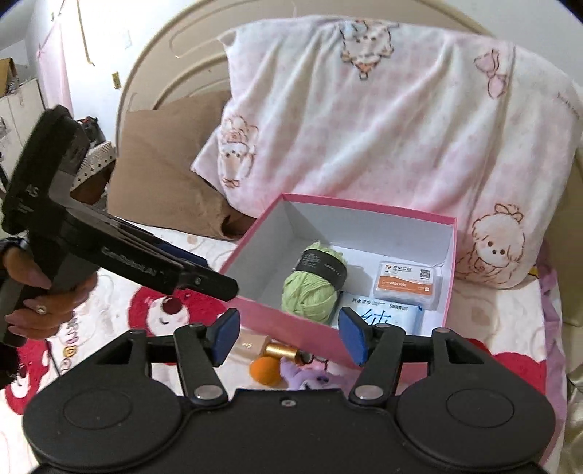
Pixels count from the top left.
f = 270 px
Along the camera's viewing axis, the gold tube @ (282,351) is 331 millimetres out.
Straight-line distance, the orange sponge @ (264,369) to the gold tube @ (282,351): 35 millimetres.
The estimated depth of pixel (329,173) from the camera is 388 millimetres.
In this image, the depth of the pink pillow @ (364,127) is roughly 323 millimetres.
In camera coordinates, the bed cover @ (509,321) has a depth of 266 millimetres.
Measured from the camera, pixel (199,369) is 68 millimetres away.
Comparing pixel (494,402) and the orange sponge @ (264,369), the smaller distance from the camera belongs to pixel (494,402).
